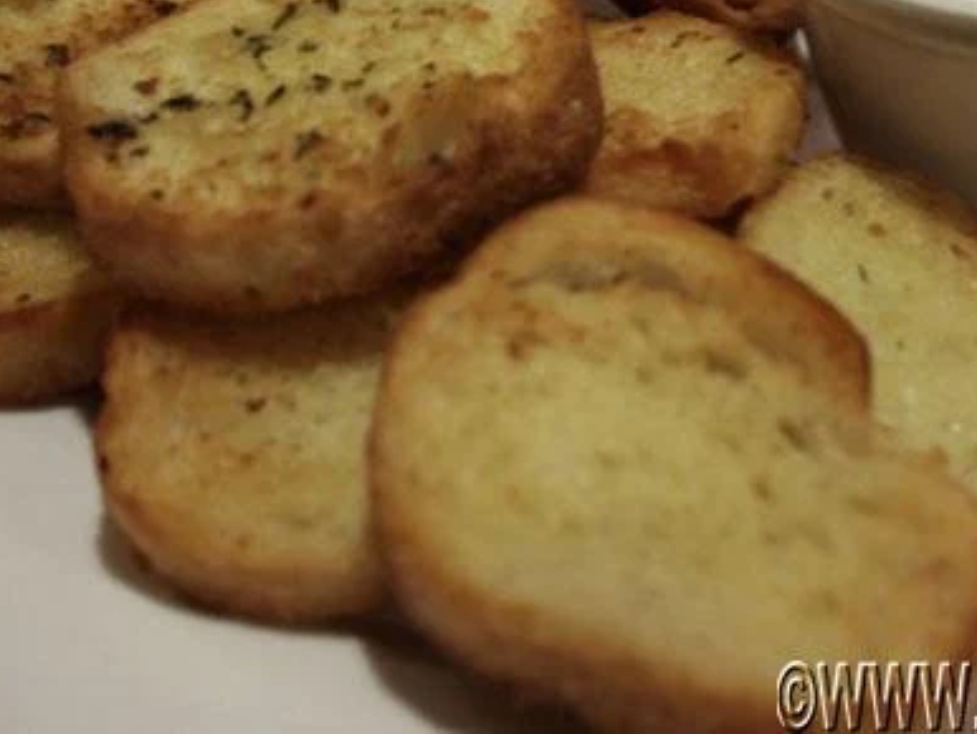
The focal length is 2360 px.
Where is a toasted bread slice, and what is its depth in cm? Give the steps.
Position in the image: (330, 120)
Edges: (77, 206), (583, 39)
Size in the image = √((583 - 77)² + (206 - 39)²) = 533 px
True size ≈ 6.0 cm
Distance = focal length × true size / size in the image = 2360 × 6.0 / 533 = 26.6 cm
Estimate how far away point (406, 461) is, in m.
0.237
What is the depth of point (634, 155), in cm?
27.8
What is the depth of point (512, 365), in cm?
24.7
